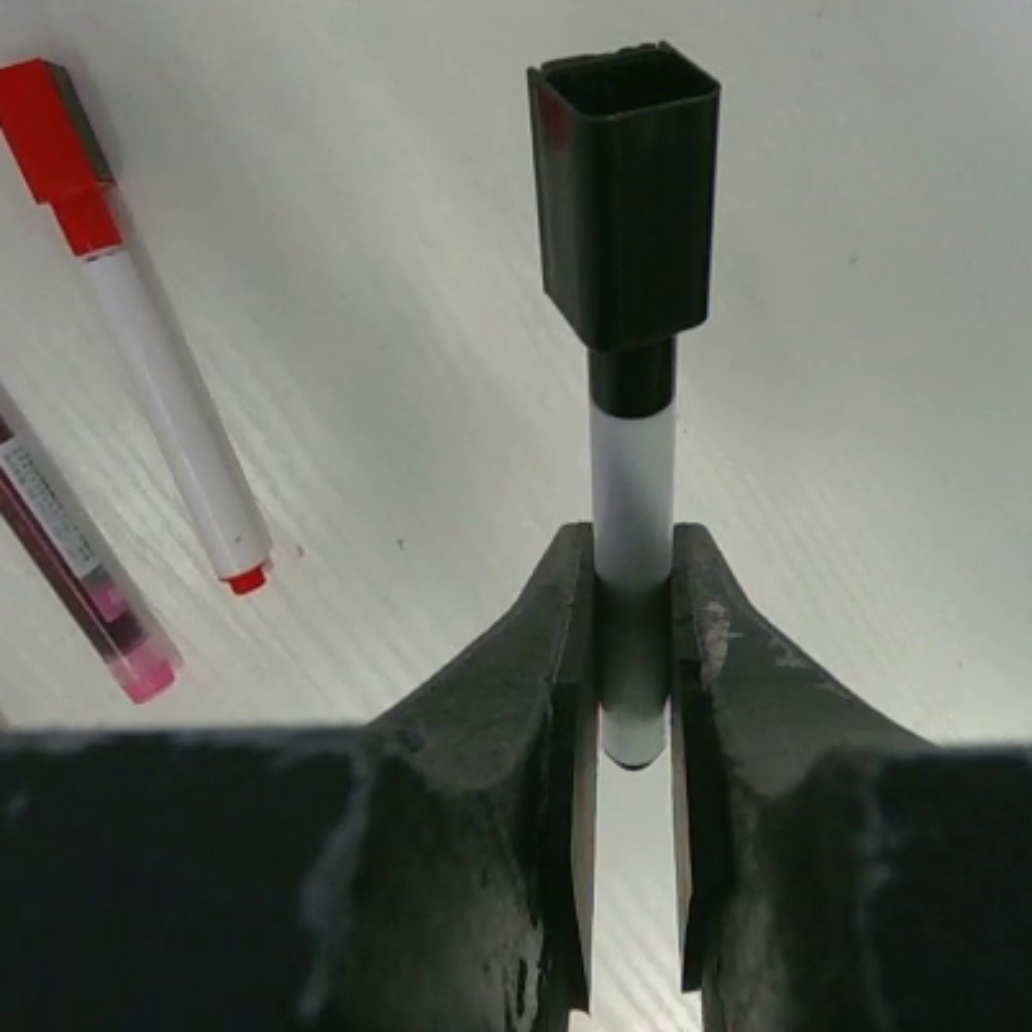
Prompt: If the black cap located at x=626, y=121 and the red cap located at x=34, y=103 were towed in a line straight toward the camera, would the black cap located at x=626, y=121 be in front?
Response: yes

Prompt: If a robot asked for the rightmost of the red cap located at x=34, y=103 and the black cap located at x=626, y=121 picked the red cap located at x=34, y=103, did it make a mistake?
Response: yes

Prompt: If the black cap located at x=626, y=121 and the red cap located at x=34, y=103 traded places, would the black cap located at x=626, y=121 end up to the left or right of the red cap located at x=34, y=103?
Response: left

